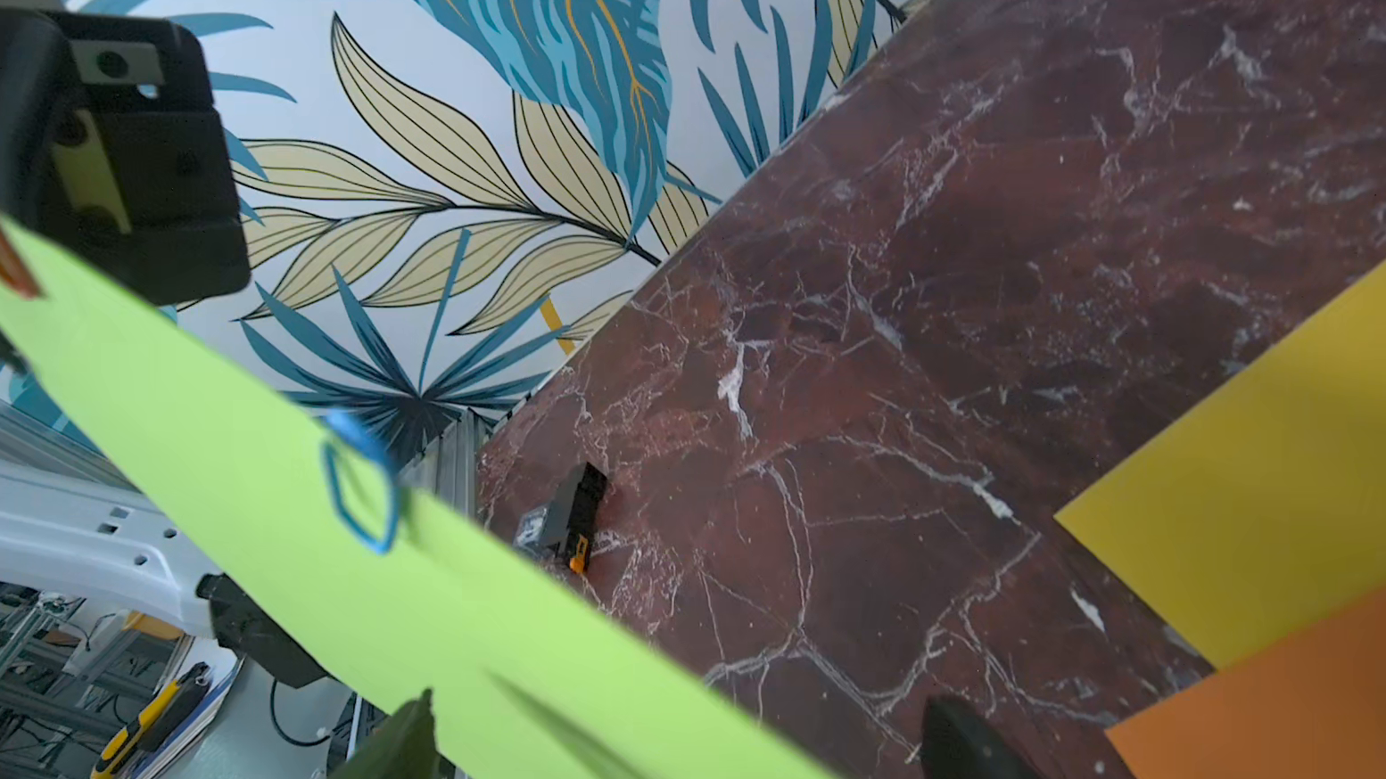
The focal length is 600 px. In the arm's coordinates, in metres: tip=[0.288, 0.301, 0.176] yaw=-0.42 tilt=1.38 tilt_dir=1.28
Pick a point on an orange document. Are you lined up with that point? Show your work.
Orange document: pixel (1341, 774)
Where the gripper would land if lowered straight down: (679, 728)
Gap right in the image ≈ 0.102 m
Gap up in the image ≈ 0.022 m (as if seen from straight overhead; perspective puts the point's pixel below the landing spot)
Image right, in the arm's axes = (cos(yaw), sin(yaw)) = (cos(-0.42), sin(-0.42)) = (0.913, -0.408)
Image up, in the arm's axes = (-sin(yaw), cos(yaw)) = (0.408, 0.913)
Move = gap right · image right + gap up · image up = 0.102 · (0.913, -0.408) + 0.022 · (0.408, 0.913) = (0.102, -0.022) m
Goal = tip + move = (0.288, 0.301) + (0.102, -0.022) = (0.390, 0.279) m
Length of the move = √(0.102² + (-0.022)²) = 0.104 m
Lined up (within 0.02 m)? 0.104 ≥ 0.02, so no
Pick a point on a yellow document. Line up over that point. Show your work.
Yellow document: pixel (1365, 451)
Where the gripper would land if lowered straight down: (679, 728)
Gap right in the image ≈ 0.160 m
Gap up in the image ≈ 0.096 m
Image right, in the arm's axes = (cos(yaw), sin(yaw)) = (cos(-0.42), sin(-0.42)) = (0.913, -0.408)
Image up, in the arm's axes = (-sin(yaw), cos(yaw)) = (0.408, 0.913)
Move = gap right · image right + gap up · image up = 0.160 · (0.913, -0.408) + 0.096 · (0.408, 0.913) = (0.185, 0.022) m
Goal = tip + move = (0.288, 0.301) + (0.185, 0.022) = (0.473, 0.323) m
Length of the move = √(0.185² + 0.022²) = 0.186 m
Already lined up (within 0.02 m)? 0.186 ≥ 0.02, so no
